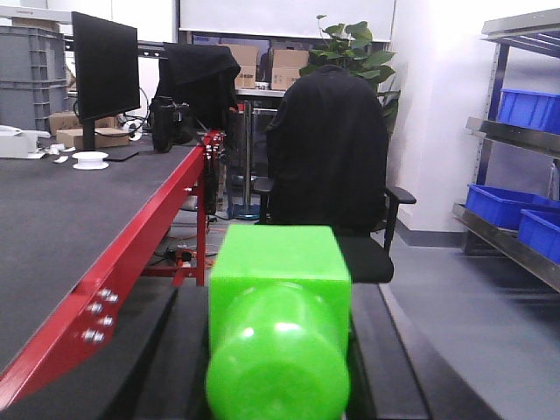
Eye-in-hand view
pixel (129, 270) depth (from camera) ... 0.843 m.
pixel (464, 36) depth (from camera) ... 2.627 m.
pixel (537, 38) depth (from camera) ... 2.330 m.
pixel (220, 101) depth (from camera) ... 2.341 m.
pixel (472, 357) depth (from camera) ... 1.825 m.
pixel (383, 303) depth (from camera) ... 0.102 m.
